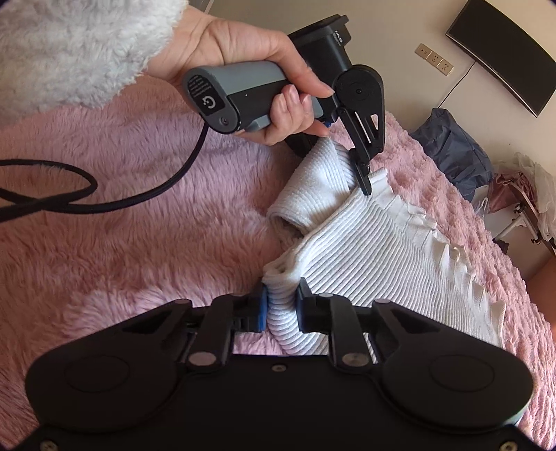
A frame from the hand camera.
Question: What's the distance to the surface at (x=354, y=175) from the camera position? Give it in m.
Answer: That's 0.276 m.

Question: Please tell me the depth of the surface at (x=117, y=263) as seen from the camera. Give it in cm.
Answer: Around 12.8 cm.

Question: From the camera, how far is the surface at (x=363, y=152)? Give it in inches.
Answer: 10.0 in.

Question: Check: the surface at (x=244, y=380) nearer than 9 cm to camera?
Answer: Yes.

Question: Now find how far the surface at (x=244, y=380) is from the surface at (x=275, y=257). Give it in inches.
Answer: Just about 5.3 in.

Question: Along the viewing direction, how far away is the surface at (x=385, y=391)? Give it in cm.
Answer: Approximately 4.4 cm.

